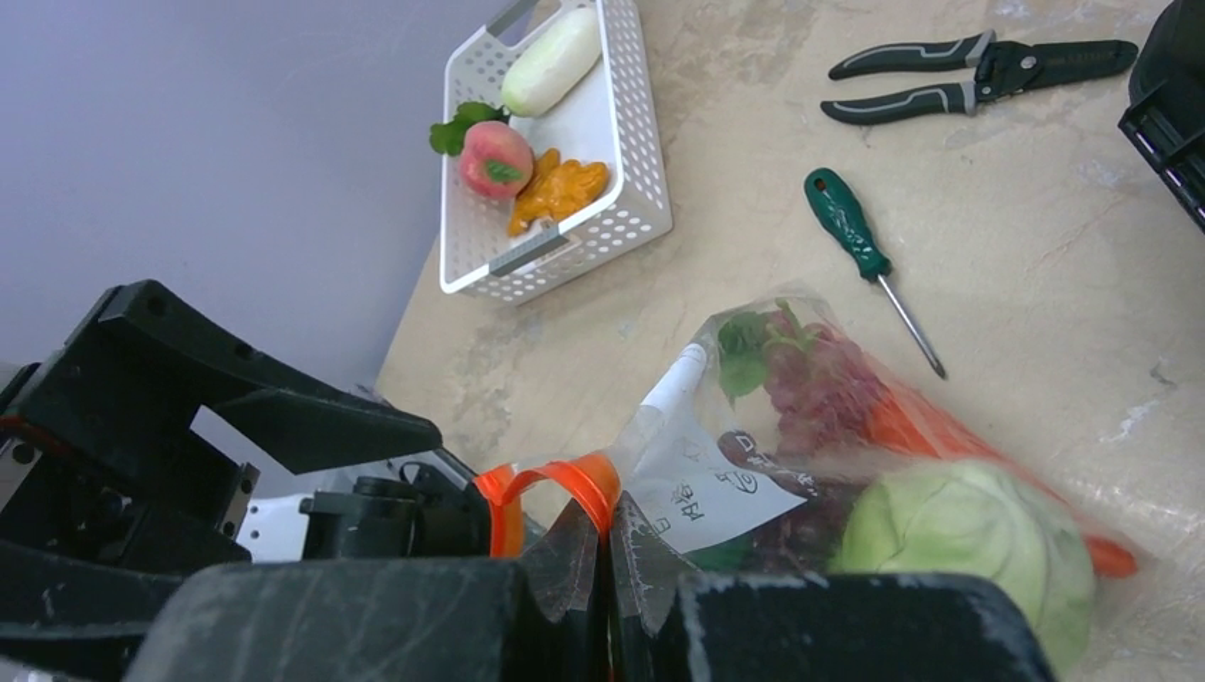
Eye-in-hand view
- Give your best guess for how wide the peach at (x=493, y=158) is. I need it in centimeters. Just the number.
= 6.9
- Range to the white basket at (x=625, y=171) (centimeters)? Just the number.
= 46.0
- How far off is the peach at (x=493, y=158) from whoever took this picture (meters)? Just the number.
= 0.572
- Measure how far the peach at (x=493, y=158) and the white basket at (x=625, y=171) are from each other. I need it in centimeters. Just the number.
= 17.0
